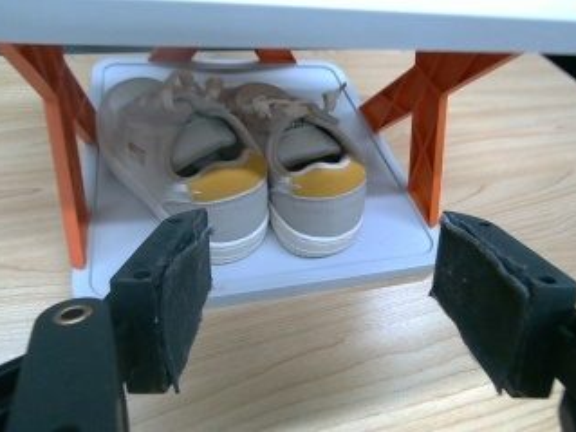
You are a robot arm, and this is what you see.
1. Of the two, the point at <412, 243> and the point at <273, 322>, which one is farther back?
point at <412, 243>
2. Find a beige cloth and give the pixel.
Not visible
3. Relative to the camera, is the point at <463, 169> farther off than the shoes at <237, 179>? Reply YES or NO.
YES
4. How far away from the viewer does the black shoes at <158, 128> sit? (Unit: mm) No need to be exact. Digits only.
No black shoes in view
